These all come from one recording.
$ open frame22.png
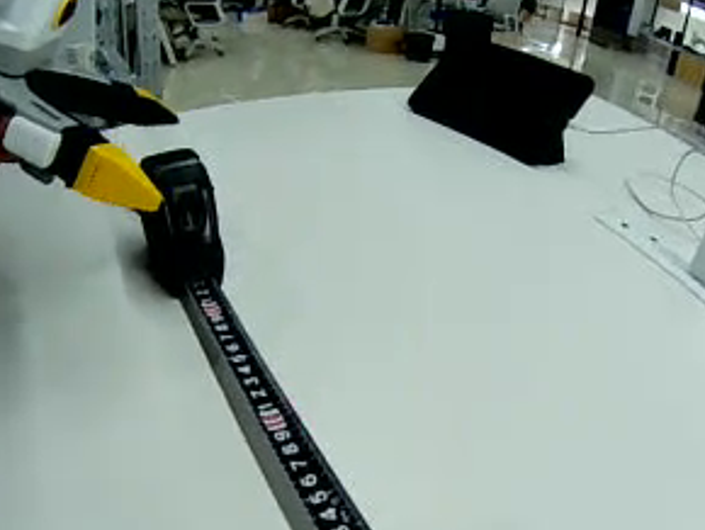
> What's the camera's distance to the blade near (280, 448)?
about 0.7 ft
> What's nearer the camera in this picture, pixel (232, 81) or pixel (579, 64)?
pixel (232, 81)
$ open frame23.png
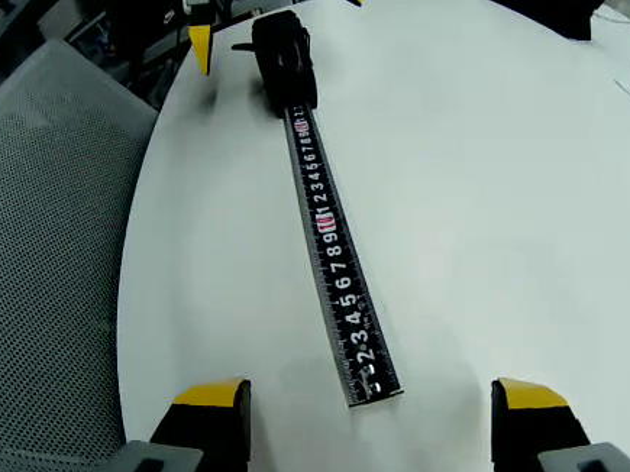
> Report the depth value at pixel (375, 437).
about 0.4 ft
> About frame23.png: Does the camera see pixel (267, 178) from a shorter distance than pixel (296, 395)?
no
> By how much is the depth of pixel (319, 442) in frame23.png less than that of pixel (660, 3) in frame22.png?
15.9 ft
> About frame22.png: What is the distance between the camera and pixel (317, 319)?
about 1.1 ft
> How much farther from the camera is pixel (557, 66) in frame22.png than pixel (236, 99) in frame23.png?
1.0 ft
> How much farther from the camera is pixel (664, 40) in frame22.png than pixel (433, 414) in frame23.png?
16.1 ft
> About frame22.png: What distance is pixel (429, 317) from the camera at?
about 1.1 ft
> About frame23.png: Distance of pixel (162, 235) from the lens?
about 0.7 ft
